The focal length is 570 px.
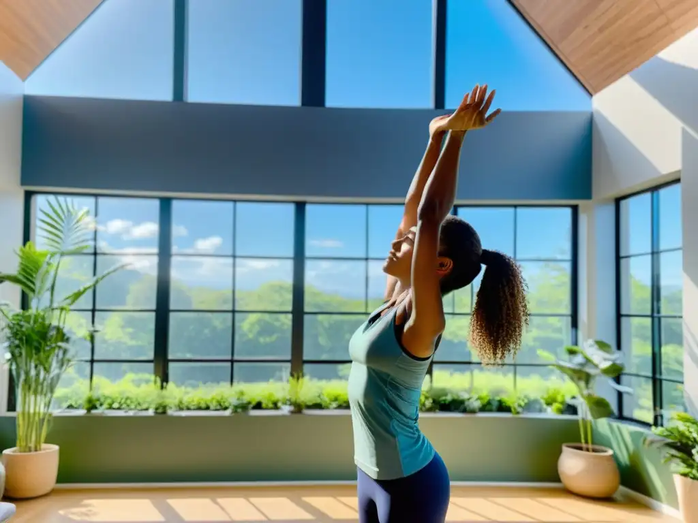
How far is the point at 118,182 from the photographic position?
14.5ft

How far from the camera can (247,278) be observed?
4738 mm

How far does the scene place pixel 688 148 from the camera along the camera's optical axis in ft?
11.9

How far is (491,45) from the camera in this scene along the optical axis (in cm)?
488

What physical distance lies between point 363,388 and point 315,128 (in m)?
3.65

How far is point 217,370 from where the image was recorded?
468 cm

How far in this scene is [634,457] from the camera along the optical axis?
399cm

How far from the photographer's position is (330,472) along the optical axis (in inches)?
171

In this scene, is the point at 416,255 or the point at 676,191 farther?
the point at 676,191

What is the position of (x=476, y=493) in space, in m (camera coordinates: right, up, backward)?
(0.96, -1.73, -4.23)

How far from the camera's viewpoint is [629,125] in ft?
13.8

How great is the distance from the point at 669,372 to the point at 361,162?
2725 mm

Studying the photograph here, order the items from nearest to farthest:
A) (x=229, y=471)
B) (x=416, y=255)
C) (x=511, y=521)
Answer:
(x=416, y=255) → (x=511, y=521) → (x=229, y=471)

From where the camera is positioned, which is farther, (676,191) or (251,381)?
(251,381)

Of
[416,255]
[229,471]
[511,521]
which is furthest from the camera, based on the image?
[229,471]

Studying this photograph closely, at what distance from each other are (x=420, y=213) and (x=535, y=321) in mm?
3974

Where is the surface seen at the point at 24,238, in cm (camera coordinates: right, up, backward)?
(-264, 19, -461)

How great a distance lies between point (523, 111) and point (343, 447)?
3065 mm

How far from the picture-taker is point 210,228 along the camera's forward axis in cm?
475

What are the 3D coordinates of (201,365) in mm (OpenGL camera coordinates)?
(-1215, -856, -4664)

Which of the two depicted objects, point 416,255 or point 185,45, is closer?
point 416,255

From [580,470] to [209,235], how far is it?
11.0 ft

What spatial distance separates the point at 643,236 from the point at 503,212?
1086 millimetres
